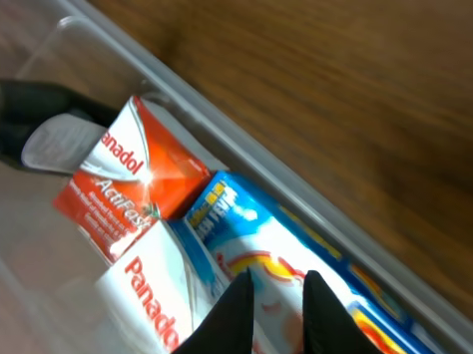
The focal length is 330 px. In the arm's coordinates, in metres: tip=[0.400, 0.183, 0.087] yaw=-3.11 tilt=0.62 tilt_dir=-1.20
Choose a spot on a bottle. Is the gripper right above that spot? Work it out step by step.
Bottle: at (33, 123)
Spot straight below the gripper: (302, 274)
Error right in the image ≈ -0.136 m
Error up in the image ≈ 0.072 m
Image right, in the arm's axes = (cos(yaw), sin(yaw)) = (cos(-3.11), sin(-3.11)) = (-1.000, -0.032)
Image up, in the arm's axes = (-sin(yaw), cos(yaw)) = (0.032, -1.000)
Move = error right · image right + error up · image up = -0.136 · (-1.000, -0.032) + 0.072 · (0.032, -1.000) = (0.138, -0.068) m
Target = tip + move = (0.400, 0.183) + (0.138, -0.068) = (0.538, 0.115) m
Length of the move = √(0.138² + (-0.068)²) = 0.154 m
Lined up (within 0.02 m)? 0.154 ≥ 0.02, so no
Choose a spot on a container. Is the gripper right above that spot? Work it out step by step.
Container: at (33, 313)
Spot straight below the gripper: (302, 274)
Error right in the image ≈ -0.204 m
Error up in the image ≈ -0.043 m
Image right, in the arm's axes = (cos(yaw), sin(yaw)) = (cos(-3.11), sin(-3.11)) = (-1.000, -0.032)
Image up, in the arm's axes = (-sin(yaw), cos(yaw)) = (0.032, -1.000)
Move = error right · image right + error up · image up = -0.204 · (-1.000, -0.032) + (-0.043) · (0.032, -1.000) = (0.203, 0.050) m
Target = tip + move = (0.400, 0.183) + (0.203, 0.050) = (0.603, 0.233) m
Length of the move = √(0.203² + 0.050²) = 0.209 m
Lined up (within 0.02 m)? 0.209 ≥ 0.02, so no
